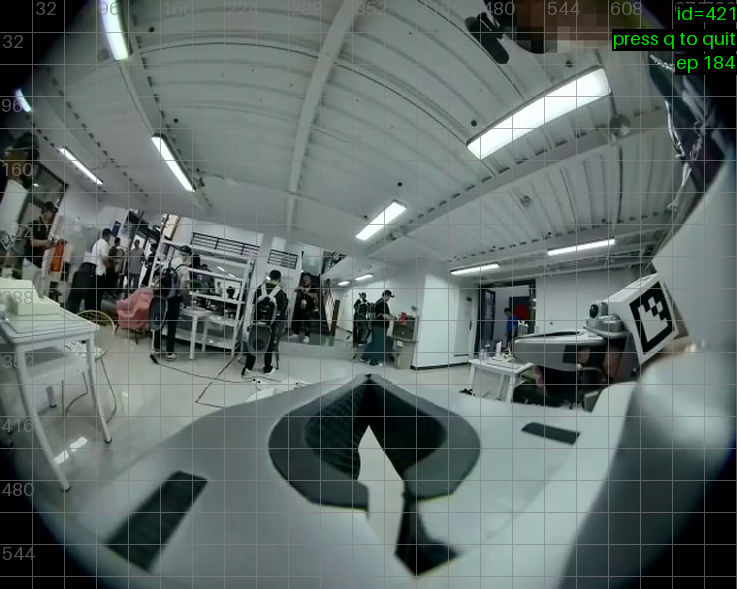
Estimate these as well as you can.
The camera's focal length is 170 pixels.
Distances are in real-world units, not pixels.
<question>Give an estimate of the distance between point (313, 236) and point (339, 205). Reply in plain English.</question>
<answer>That's roughly 146 cm.</answer>
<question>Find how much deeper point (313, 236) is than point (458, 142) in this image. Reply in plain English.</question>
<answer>Approximately 270 cm.</answer>
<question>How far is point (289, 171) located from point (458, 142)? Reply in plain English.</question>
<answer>approx 213 cm</answer>
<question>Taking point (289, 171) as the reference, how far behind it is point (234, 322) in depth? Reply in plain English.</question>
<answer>71 cm more distance.</answer>
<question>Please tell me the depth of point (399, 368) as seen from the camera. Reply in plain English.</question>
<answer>Roughly 383 cm.</answer>
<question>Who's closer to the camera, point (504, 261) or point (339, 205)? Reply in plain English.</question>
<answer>It's point (339, 205).</answer>
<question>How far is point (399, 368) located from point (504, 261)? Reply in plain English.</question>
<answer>Straight line: 374 cm.</answer>
